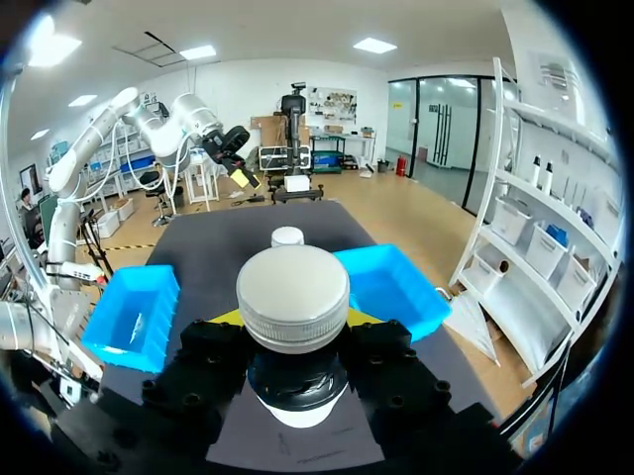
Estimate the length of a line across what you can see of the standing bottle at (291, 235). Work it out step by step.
Actual size ≈ 3.9 cm
Edges: (272, 237), (303, 234)
Size in pixels = √((303 − 272)² + (237 − 234)²) = 31 px
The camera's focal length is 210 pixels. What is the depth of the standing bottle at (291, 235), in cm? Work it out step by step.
Distance = focal length × actual size / size in pixels = 210 × 3.9 / 31 = 26.4 cm
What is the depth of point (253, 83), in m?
3.301
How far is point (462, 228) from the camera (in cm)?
222.2
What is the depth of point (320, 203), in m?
0.840
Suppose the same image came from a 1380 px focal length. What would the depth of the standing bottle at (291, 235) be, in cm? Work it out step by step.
Distance = focal length × actual size / size in pixels = 1380 × 3.9 / 31 = 173.6 cm
